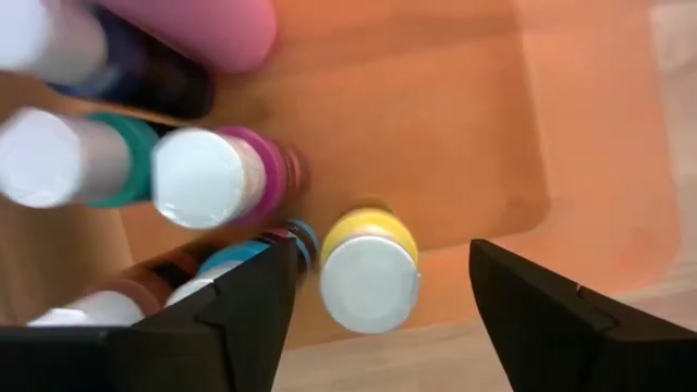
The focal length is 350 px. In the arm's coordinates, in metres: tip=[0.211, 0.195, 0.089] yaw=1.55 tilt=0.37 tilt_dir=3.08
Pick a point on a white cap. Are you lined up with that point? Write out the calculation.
White cap: pixel (63, 152)
Where the gripper would land: (383, 260)
Offset right in the picture ≈ -0.090 m
Offset up in the picture ≈ 0.031 m
Picture right, in the arm's axes = (cos(yaw), sin(yaw)) = (cos(1.55), sin(1.55)) = (0.021, 1.000)
Picture up, in the arm's axes = (-sin(yaw), cos(yaw)) = (-1.000, 0.021)
Move = offset right × picture right + offset up × picture up = -0.090 × (0.021, 1.000) + 0.031 × (-1.000, 0.021) = (-0.033, -0.089) m
New position = tip + move = (0.211, 0.195) + (-0.033, -0.089) = (0.178, 0.106) m
Distance to move = √((-0.033)² + (-0.089)²) = 0.095 m
Lined up (within 0.02 m)? 0.095 ≥ 0.02, so no
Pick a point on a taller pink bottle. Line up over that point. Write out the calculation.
Taller pink bottle: pixel (221, 31)
Where the gripper would land: (383, 260)
Offset right in the picture ≈ -0.063 m
Offset up in the picture ≈ 0.088 m
Picture right, in the arm's axes = (cos(yaw), sin(yaw)) = (cos(1.55), sin(1.55)) = (0.021, 1.000)
Picture up, in the arm's axes = (-sin(yaw), cos(yaw)) = (-1.000, 0.021)
Move = offset right × picture right + offset up × picture up = -0.063 × (0.021, 1.000) + 0.088 × (-1.000, 0.021) = (-0.089, -0.061) m
New position = tip + move = (0.211, 0.195) + (-0.089, -0.061) = (0.122, 0.134) m
Distance to move = √((-0.089)² + (-0.061)²) = 0.108 m
Lined up before the move (within 0.02 m)? 0.108 ≥ 0.02, so no
